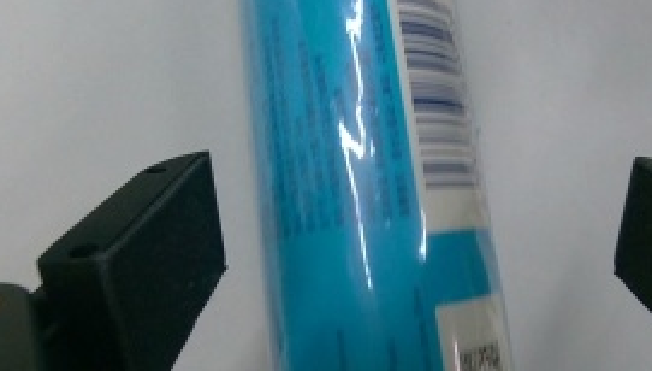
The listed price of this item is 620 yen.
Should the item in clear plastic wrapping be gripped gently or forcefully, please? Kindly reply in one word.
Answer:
Gently
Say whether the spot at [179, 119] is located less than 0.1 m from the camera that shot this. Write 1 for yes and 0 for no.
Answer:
0
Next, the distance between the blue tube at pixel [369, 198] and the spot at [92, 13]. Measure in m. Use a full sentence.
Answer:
The blue tube at pixel [369, 198] and the spot at [92, 13] sit about 0.130 m from each other.
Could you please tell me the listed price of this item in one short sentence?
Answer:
The listed price is 620 yen.
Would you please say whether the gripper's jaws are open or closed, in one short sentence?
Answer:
The gripper's jaws are open.
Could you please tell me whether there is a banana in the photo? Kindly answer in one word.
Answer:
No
